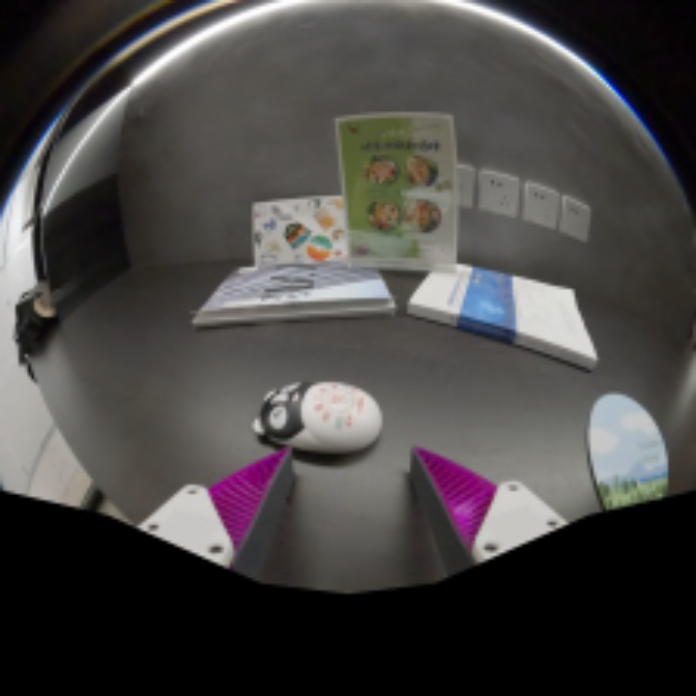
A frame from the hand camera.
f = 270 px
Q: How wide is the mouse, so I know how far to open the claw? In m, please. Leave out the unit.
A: 0.055
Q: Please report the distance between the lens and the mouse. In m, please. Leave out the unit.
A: 0.197
